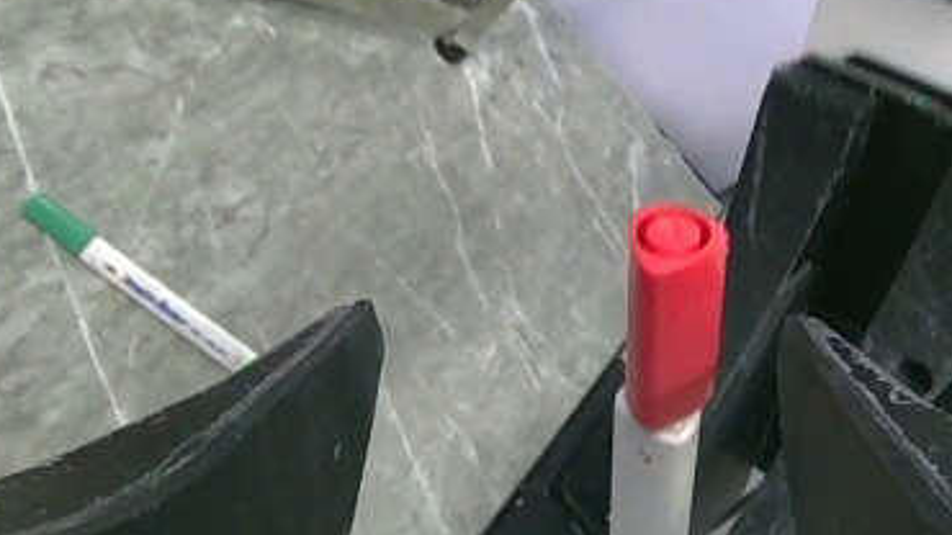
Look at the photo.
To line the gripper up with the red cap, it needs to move 13 millimetres right.
